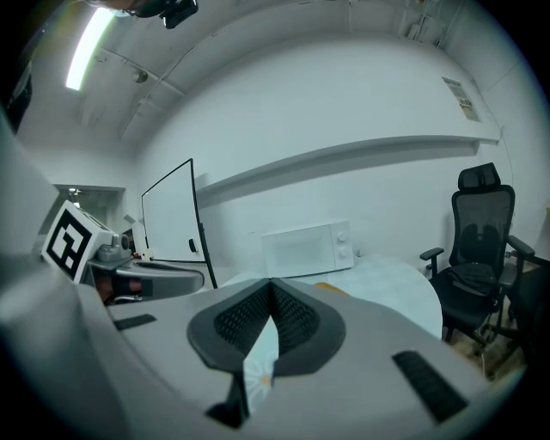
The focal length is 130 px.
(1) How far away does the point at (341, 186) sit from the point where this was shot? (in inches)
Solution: 35.1 in
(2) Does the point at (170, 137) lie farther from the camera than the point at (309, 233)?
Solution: yes
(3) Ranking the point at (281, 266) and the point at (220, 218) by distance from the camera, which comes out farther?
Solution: the point at (220, 218)
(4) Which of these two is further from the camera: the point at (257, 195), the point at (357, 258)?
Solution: the point at (257, 195)
